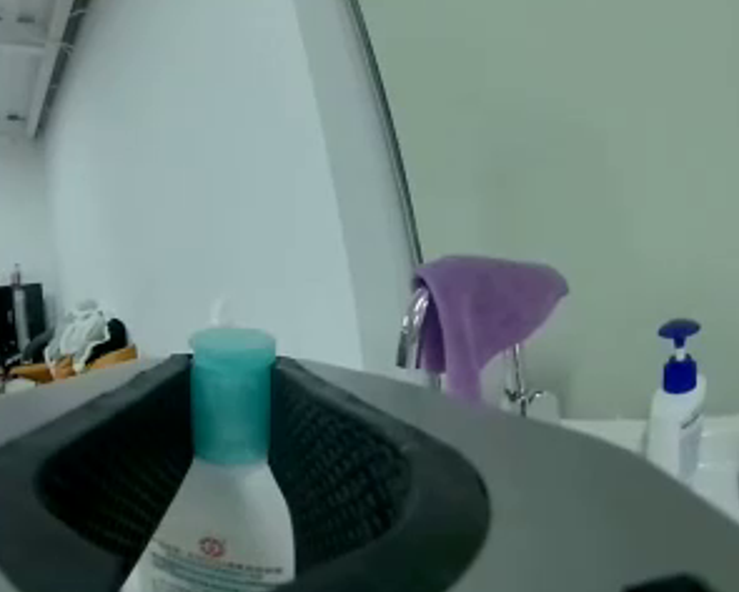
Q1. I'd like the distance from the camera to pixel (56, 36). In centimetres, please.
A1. around 145.8 cm

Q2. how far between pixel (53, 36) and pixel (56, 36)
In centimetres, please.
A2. around 1.7 cm

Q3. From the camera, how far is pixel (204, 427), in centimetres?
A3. around 10.4 cm

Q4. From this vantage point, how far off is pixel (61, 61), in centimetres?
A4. around 178.0 cm

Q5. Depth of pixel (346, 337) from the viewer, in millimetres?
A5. around 653 mm

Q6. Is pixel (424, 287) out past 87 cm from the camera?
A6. nope

